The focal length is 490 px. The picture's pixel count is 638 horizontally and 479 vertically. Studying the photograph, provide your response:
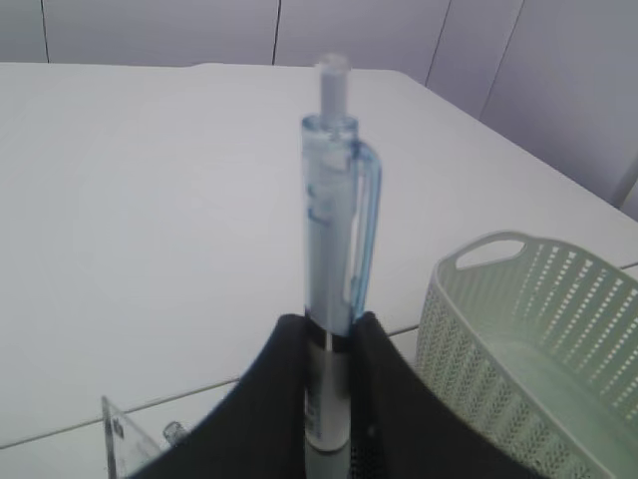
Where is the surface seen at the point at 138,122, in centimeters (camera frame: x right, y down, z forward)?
(-22.9, -12.8, 62.4)

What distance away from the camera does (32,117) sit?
1.922 ft

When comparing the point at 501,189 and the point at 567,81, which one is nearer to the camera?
the point at 501,189

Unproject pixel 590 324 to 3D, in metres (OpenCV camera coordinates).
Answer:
(0.199, 0.075, 0.364)

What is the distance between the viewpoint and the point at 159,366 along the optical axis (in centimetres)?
32.3

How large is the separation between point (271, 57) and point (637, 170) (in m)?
0.644

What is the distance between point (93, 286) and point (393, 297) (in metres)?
0.241

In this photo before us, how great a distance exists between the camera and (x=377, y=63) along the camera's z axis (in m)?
1.034

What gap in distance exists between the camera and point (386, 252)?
1.574ft

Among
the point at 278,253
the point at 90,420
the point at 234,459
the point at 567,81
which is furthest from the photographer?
the point at 567,81

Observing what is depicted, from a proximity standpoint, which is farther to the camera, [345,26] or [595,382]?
[345,26]

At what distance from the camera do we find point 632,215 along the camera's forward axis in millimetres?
672

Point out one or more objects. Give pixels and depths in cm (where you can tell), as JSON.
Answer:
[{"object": "pen", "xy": [331, 269], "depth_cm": 9.5}, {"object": "clear ruler", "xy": [127, 440]}]

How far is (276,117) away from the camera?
2.367 feet

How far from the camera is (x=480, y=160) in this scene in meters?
0.717

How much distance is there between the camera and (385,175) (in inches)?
24.45

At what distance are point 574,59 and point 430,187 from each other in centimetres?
34.4

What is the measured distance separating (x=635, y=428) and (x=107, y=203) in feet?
1.529
